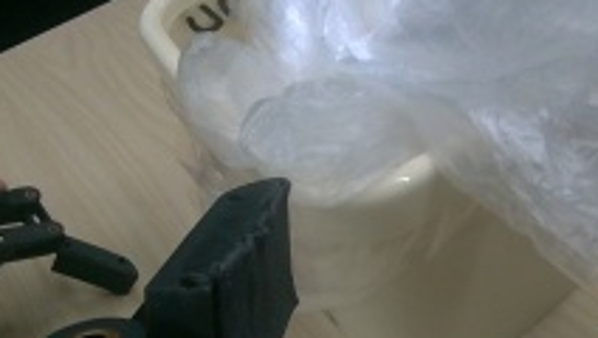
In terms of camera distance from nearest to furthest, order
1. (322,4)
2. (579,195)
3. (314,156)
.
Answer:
(579,195)
(314,156)
(322,4)

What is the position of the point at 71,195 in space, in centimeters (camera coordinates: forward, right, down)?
(42.1, -14.2, 1.7)

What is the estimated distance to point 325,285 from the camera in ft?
0.62

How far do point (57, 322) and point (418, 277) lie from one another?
9.17 inches

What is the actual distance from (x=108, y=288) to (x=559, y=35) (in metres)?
0.28

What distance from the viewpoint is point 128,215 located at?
15.51 inches

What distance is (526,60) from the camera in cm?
13.8

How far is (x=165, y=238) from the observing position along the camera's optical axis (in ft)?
1.22

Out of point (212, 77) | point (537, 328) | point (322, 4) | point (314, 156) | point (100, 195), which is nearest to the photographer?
point (314, 156)

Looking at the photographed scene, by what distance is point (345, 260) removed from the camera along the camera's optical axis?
176mm

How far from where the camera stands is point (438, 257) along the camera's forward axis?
0.19 metres

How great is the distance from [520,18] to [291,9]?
103 mm

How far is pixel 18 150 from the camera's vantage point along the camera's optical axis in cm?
47.0

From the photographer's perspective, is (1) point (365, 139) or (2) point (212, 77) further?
(2) point (212, 77)

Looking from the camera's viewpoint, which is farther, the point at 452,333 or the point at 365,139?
the point at 452,333

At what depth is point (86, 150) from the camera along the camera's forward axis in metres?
0.45

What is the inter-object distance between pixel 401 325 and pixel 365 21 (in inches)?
4.34

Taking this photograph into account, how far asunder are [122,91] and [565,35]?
1.336ft

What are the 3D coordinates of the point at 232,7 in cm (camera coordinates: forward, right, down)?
(27.5, -2.7, -7.0)

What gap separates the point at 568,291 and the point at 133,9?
45.7cm

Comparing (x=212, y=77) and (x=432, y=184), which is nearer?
(x=432, y=184)

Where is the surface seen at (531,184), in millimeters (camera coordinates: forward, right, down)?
(131, 52, 3)

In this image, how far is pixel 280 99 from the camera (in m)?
0.17
